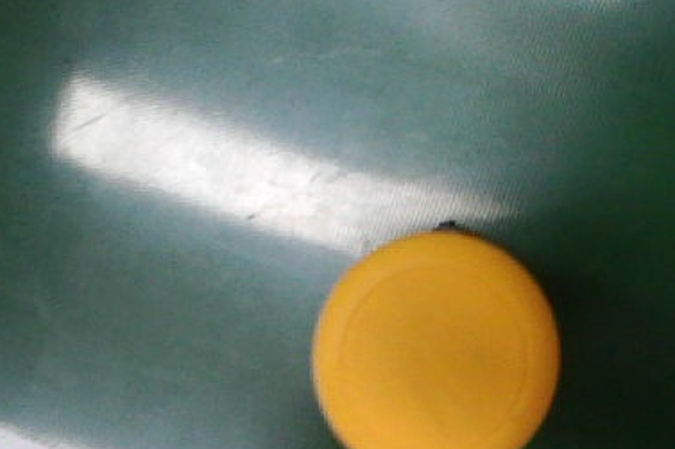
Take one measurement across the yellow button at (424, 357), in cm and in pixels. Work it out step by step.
Physical size ≈ 4.1 cm
Opposite edges: (314, 357), (559, 357)
Size in pixels = 559 − 314 = 245 px
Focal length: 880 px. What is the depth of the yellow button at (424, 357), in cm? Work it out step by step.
Depth = focal length × physical size ÷ size in pixels = 880 × 4.1 ÷ 245 = 14.7 cm
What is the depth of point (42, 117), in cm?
21.2
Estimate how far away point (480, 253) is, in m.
0.144
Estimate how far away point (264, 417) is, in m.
0.209
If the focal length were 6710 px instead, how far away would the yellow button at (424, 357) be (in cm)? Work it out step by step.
Depth = focal length × physical size ÷ size in pixels = 6710 × 4.1 ÷ 245 = 112.3 cm
